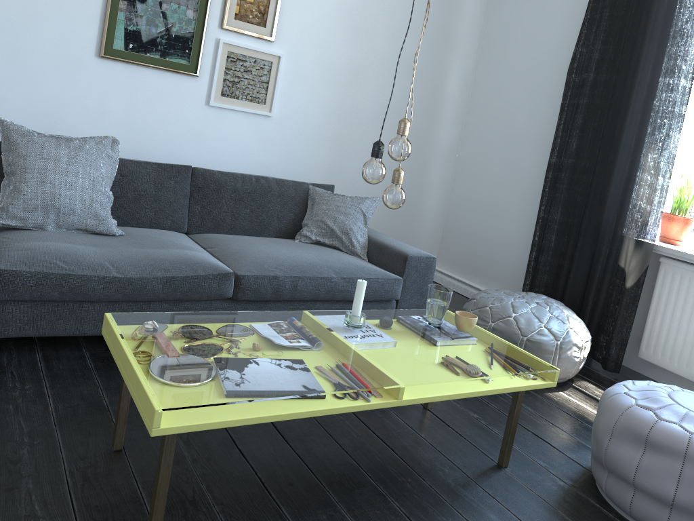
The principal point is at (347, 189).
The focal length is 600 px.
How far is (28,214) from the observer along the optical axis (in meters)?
2.59

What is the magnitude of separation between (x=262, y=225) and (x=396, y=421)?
151cm

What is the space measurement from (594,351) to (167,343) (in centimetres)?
888

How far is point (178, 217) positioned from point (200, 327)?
27.8 feet

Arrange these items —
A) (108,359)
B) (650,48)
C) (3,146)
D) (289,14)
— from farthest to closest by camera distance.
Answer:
1. (289,14)
2. (650,48)
3. (3,146)
4. (108,359)

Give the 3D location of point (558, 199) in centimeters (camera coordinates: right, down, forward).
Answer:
(133, 6, 374)

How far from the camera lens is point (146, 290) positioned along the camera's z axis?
2.44m

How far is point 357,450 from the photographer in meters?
2.06

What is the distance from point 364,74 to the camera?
420cm

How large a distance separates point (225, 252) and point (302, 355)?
842cm

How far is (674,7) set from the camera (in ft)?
10.8

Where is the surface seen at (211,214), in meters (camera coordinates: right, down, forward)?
(-0.75, 0.14, 3.33)

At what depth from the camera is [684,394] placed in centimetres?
210

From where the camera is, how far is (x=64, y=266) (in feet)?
7.56

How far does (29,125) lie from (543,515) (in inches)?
117

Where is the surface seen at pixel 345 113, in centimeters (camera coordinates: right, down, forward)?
(-1, -53, 417)

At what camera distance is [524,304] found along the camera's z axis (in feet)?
10.1

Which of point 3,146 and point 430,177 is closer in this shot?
point 3,146

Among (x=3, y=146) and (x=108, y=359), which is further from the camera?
(x=3, y=146)

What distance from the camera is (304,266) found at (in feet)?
9.60

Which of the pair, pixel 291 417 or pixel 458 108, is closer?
pixel 291 417

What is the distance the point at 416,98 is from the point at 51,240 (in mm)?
2787

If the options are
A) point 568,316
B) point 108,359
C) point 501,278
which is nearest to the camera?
point 108,359
